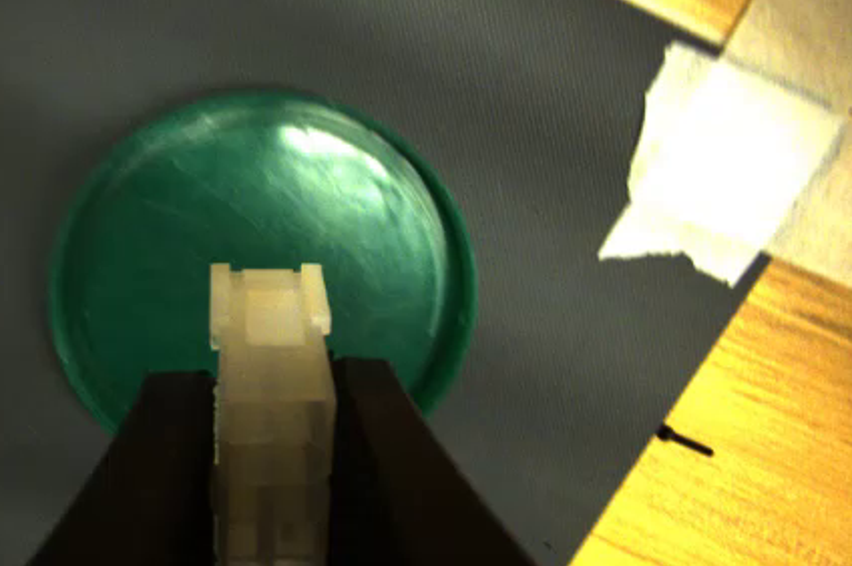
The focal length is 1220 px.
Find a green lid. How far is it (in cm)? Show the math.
Position in the image: (250, 179)
Opposite edges: (50, 268), (470, 244)
Size in the image = √((470 − 50)² + (268 − 244)²) = 421 px
Actual size ≈ 7.5 cm
Depth = focal length × actual size ÷ size in the image = 1220 × 7.5 ÷ 421 = 21.7 cm
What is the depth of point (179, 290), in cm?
21.8
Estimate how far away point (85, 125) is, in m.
0.210
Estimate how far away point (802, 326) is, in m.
0.224
